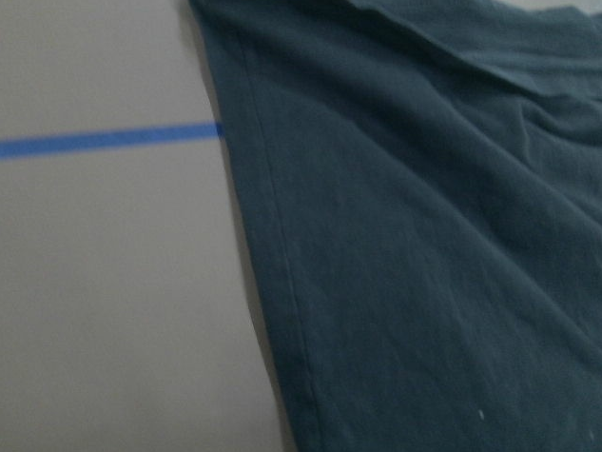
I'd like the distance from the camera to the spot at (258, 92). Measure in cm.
24.1 centimetres
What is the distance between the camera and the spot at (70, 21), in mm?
230 millimetres
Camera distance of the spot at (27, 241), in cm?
18.4 centimetres
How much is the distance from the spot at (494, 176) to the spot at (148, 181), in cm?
18.7 centimetres
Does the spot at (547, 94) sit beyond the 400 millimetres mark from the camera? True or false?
False
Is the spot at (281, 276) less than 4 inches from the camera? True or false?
False
